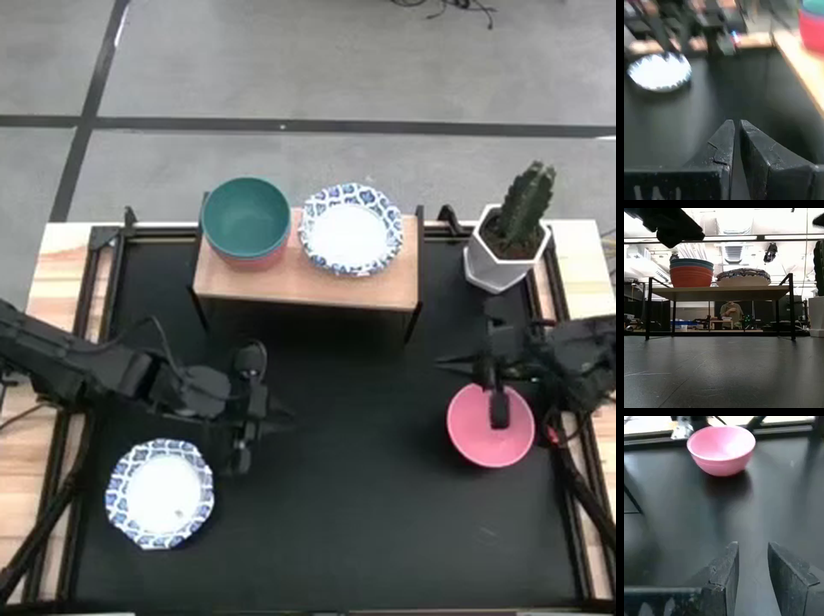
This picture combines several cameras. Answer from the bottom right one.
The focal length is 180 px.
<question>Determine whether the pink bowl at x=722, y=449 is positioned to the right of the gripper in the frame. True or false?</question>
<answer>false</answer>
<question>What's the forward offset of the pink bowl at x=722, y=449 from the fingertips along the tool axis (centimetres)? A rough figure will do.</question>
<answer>approximately 40 centimetres</answer>
